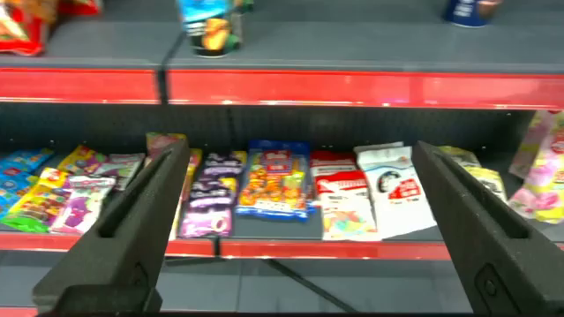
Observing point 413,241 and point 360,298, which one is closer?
point 413,241

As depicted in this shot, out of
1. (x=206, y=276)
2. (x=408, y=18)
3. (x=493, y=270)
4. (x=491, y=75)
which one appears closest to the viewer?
(x=493, y=270)

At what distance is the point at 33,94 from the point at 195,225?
377 millimetres

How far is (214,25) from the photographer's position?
1.093 ft

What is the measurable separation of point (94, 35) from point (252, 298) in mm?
817

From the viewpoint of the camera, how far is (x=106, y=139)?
81.9 centimetres

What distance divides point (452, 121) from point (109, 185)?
0.87 m

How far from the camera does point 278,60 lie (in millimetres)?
346

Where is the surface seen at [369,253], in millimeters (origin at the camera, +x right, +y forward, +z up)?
(196, 646, -214)

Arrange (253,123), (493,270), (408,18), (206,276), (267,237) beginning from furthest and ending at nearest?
(206,276), (253,123), (267,237), (408,18), (493,270)

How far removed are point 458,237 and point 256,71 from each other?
28.9cm

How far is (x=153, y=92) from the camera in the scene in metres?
0.35

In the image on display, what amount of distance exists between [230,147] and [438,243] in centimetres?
57.0

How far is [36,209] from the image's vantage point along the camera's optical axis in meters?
0.64

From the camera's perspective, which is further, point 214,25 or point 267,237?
point 267,237

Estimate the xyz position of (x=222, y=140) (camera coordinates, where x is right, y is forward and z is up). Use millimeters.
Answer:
(-166, 813, 49)

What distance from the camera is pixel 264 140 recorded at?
2.578ft

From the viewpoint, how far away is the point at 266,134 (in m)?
0.80

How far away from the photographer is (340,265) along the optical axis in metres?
0.98

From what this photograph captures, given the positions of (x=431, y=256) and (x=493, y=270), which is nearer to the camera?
(x=493, y=270)

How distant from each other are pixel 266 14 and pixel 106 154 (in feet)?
2.06

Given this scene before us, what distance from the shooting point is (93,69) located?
0.34 m

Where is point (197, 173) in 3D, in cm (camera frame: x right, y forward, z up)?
(-21.8, 74.4, -3.9)
